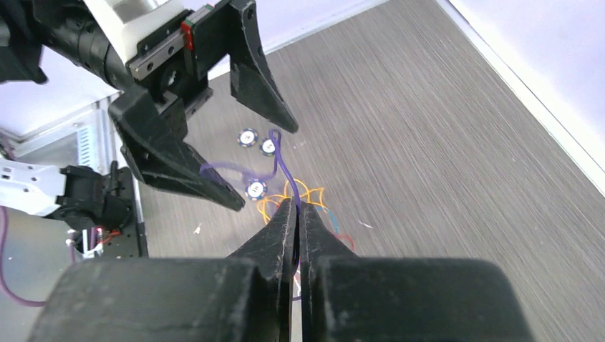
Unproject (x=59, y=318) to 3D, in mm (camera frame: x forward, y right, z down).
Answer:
(31, -24, 15)

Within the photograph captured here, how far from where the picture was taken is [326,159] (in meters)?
0.554

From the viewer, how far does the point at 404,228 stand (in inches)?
18.94

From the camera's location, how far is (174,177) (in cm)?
23.8

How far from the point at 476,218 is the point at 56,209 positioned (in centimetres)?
62.5

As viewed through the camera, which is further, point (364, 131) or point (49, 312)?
point (364, 131)

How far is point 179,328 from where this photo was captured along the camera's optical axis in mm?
30

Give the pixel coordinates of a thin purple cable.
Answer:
(282, 165)

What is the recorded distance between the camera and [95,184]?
19.63 inches

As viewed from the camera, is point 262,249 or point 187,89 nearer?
point 262,249

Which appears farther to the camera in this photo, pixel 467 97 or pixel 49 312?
pixel 467 97

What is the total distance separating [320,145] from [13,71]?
42.0 centimetres

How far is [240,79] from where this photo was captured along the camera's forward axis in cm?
28.3

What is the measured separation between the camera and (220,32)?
0.239m

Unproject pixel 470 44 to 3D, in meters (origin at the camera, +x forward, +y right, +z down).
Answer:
(0.585, 0.321, -0.241)

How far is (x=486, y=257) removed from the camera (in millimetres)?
442

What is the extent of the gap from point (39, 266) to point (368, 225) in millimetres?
625

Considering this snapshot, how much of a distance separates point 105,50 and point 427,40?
575 millimetres
